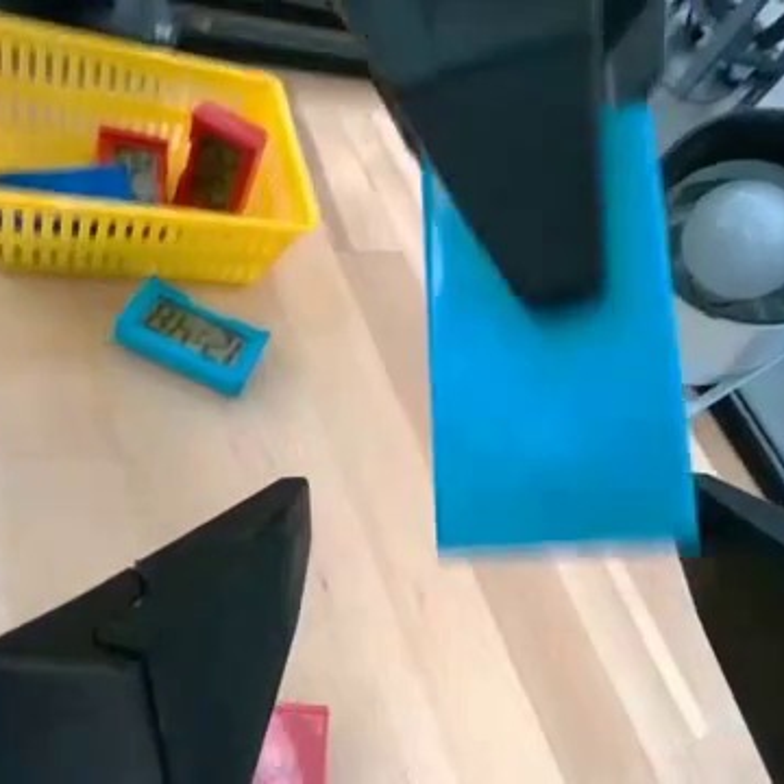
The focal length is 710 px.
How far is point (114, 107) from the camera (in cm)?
36.6
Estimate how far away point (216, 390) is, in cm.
33.0
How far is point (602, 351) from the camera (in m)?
0.10
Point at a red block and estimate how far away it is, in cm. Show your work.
Pixel: (221, 157)
Edges: (190, 153), (256, 167)
Size in pixels = √((256 - 190)² + (167 - 153)²) = 67 px
Real size ≈ 3.3 cm
Depth = focal length · real size / size in pixels = 710 · 3.3 / 67 = 35.0 cm
